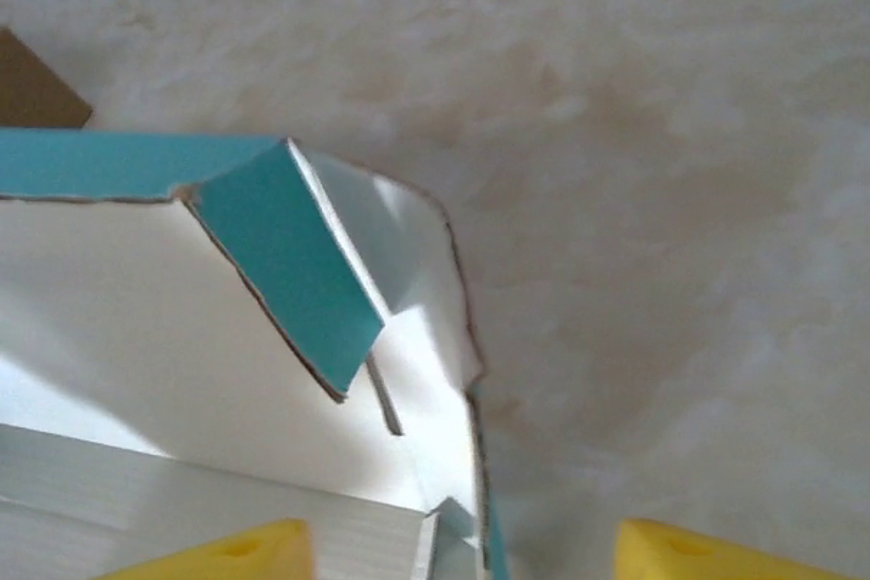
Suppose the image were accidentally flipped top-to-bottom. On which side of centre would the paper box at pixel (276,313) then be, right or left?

Left

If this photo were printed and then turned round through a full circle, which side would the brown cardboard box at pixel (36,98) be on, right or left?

Left

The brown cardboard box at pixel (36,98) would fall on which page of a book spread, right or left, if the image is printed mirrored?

Right

